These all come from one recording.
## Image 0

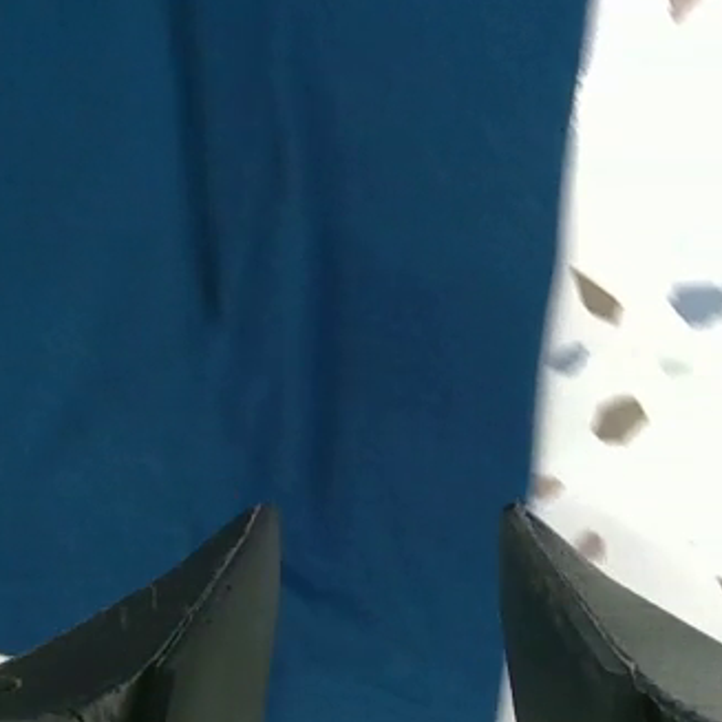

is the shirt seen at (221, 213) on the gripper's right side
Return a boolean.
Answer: False
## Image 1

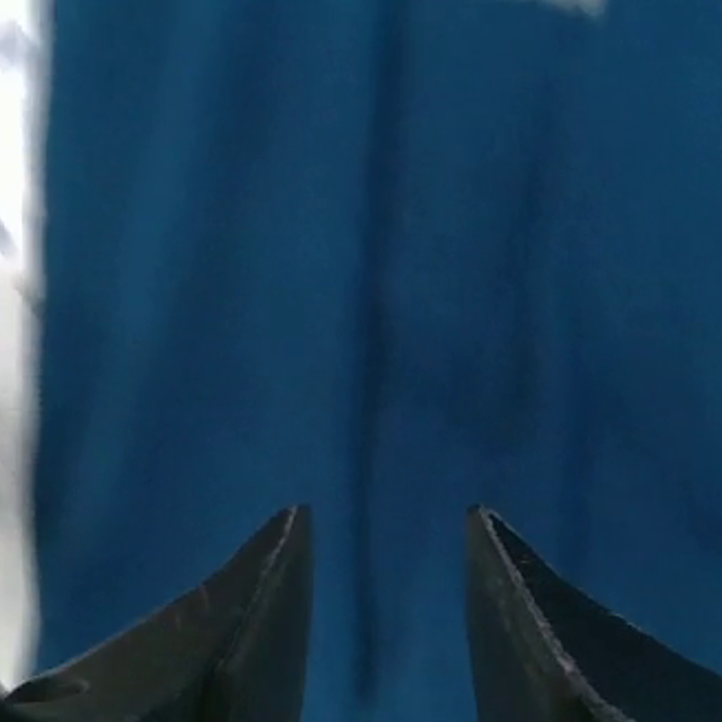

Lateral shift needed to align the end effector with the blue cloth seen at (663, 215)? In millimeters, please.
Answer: Right 60 millimeters
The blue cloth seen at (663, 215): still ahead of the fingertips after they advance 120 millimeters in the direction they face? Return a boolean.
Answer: False
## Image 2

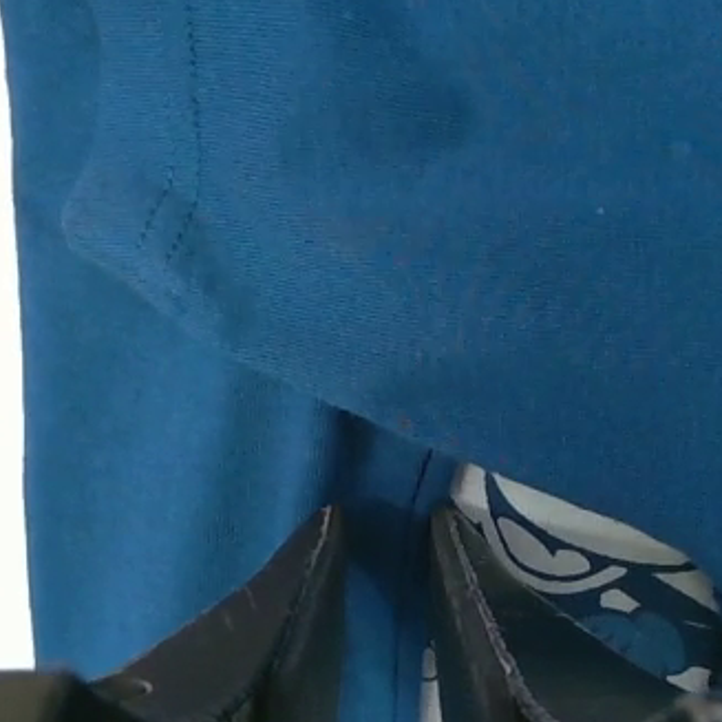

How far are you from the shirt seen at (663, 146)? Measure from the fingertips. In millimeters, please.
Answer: 75 millimeters
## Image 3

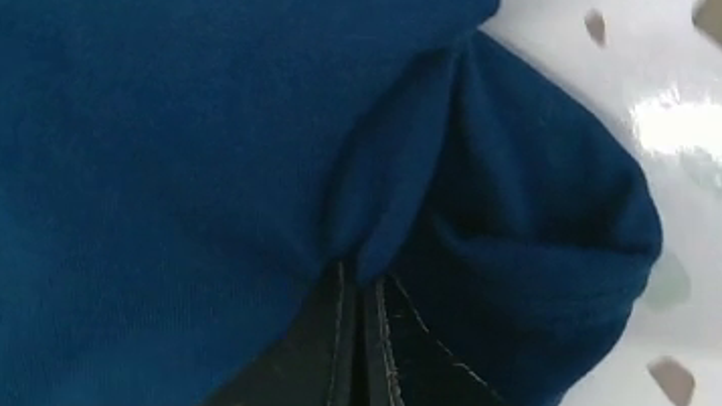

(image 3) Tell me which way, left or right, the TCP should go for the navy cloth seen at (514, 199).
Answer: Right
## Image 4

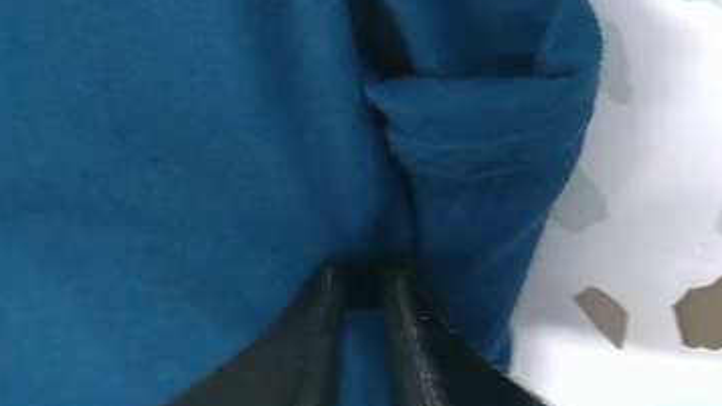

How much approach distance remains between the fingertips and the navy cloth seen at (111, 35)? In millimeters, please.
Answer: 22 millimeters
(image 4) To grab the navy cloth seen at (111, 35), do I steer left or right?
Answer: Left
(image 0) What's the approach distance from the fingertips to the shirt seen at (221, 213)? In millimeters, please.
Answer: 135 millimeters
